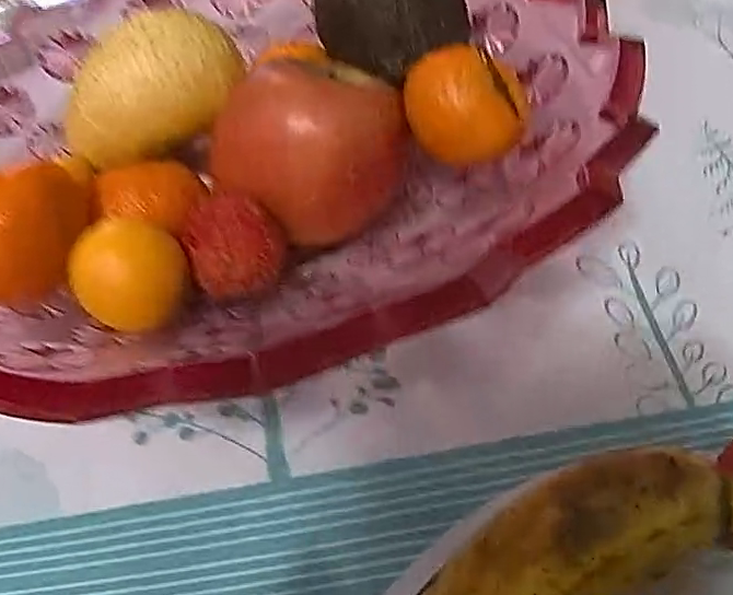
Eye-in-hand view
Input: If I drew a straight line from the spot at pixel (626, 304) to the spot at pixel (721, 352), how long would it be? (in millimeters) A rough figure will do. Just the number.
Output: 37
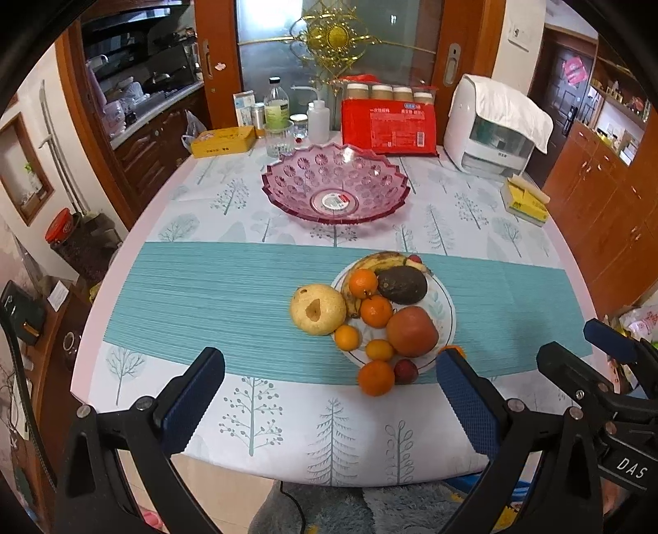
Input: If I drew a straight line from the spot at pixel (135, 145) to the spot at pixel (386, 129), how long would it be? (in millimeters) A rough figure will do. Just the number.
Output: 1405
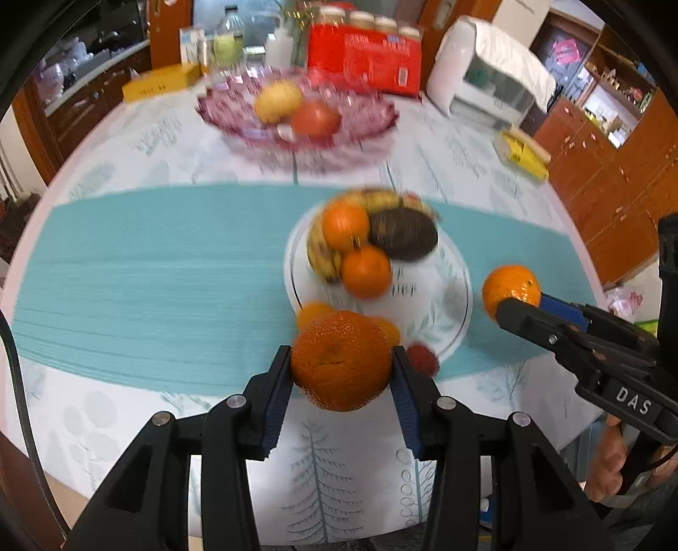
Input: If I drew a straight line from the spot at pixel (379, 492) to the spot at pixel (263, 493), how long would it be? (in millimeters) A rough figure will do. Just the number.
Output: 92
